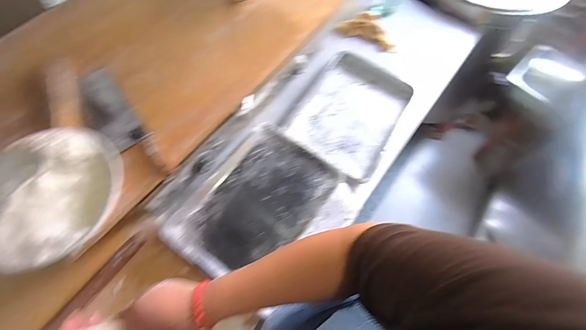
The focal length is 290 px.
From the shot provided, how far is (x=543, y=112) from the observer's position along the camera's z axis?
1.23m

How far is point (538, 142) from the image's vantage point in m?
1.36

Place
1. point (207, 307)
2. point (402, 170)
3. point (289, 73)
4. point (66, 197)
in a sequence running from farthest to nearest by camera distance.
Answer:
point (402, 170), point (289, 73), point (66, 197), point (207, 307)

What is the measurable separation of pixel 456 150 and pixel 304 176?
4.398 feet

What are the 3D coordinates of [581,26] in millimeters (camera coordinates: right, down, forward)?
(1223, -585, 1220)

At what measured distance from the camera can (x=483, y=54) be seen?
4.393 ft

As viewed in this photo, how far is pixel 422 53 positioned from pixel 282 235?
0.82 meters

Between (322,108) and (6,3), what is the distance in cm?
85.6

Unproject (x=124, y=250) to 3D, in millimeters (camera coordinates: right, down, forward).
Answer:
(-359, 182, 614)

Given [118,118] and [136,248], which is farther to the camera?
[136,248]

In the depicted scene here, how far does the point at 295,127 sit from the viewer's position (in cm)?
81.3

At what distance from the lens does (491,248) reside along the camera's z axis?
0.746ft

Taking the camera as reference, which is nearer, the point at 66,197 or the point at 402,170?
the point at 66,197

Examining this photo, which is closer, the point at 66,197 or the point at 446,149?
the point at 66,197

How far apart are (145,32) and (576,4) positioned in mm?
1664

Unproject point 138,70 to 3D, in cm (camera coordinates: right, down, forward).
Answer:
(-34.3, -21.0, 64.1)

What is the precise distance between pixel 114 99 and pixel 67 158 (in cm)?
20.7

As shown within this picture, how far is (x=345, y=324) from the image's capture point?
29.5 centimetres

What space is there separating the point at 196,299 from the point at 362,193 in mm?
490

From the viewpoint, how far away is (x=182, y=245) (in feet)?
1.91

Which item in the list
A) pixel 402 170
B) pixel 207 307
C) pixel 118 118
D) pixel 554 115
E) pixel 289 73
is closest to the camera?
pixel 207 307

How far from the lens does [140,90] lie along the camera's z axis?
619 millimetres

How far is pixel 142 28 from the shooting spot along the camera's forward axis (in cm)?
68.1
